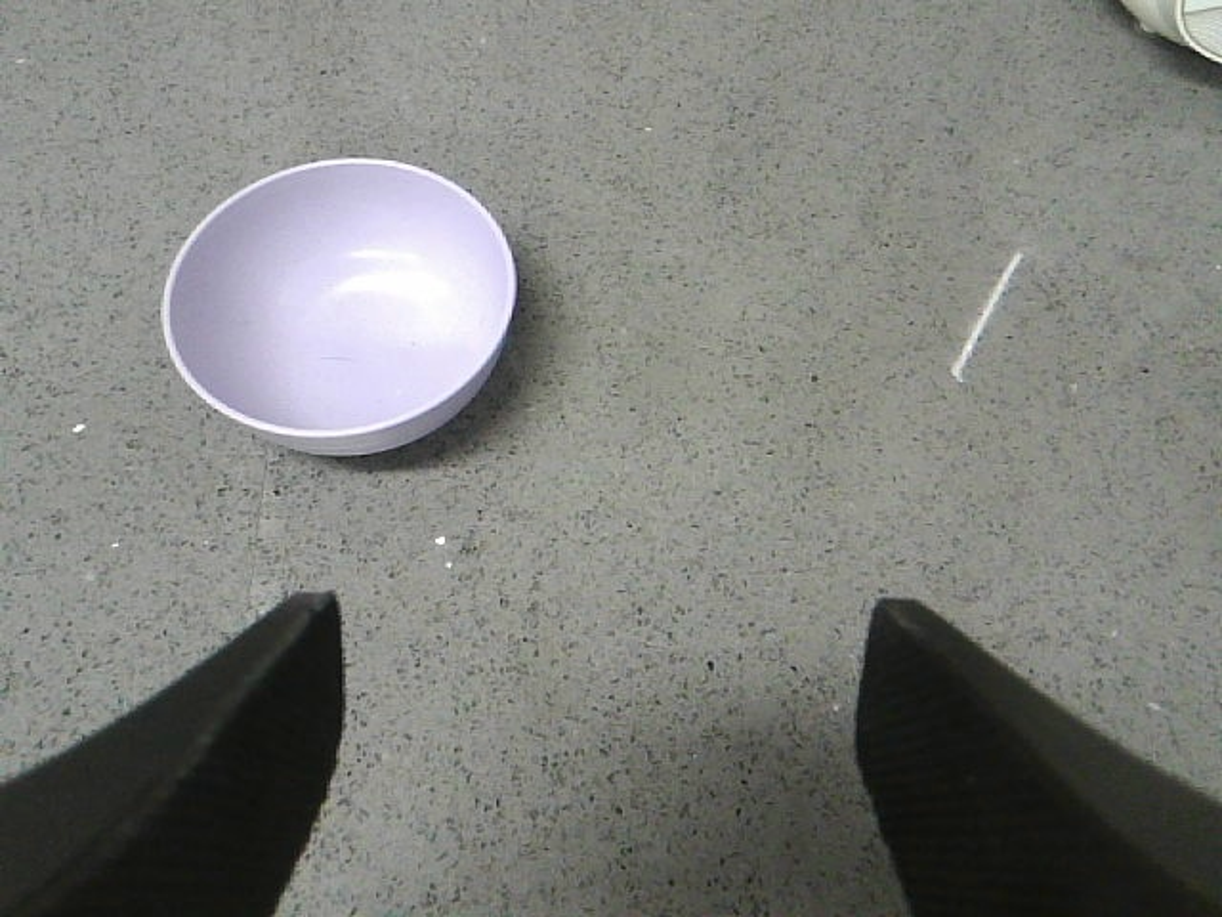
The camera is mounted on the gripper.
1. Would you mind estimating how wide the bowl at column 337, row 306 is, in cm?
13.3 cm
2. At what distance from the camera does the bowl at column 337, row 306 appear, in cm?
41.7 cm
